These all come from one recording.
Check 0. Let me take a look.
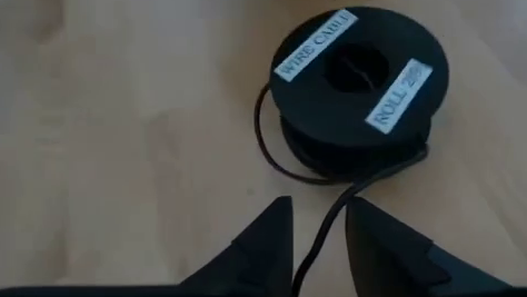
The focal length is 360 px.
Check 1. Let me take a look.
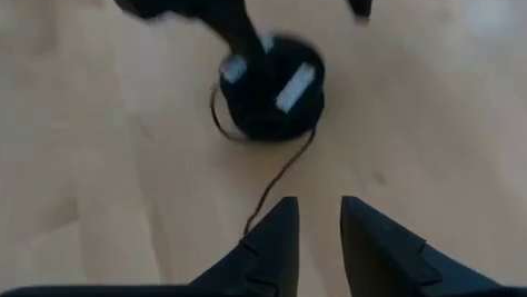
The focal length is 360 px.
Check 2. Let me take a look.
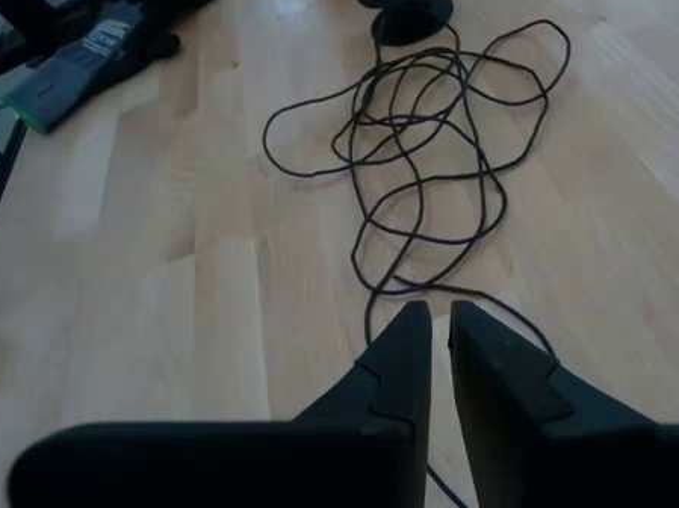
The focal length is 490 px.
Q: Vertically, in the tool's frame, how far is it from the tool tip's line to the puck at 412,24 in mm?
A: 77 millimeters up relative to the gripper axis.
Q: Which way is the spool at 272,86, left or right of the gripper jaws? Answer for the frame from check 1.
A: Looks like left.
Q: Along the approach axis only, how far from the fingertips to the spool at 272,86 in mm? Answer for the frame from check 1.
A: Roughly 134 millimeters.
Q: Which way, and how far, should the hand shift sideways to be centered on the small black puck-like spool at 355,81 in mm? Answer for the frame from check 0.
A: About 16 millimeters right, I think.
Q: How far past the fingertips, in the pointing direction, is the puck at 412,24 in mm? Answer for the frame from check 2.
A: Approximately 320 millimeters.
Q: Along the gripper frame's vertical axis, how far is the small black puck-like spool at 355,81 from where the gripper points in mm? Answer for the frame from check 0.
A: Approximately 31 millimeters up.
